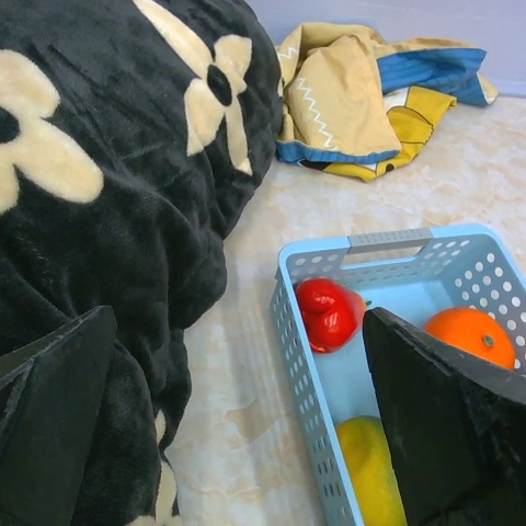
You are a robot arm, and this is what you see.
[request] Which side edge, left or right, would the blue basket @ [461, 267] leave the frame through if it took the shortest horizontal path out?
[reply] right
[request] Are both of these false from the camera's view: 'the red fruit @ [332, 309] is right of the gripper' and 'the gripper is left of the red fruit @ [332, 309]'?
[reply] no
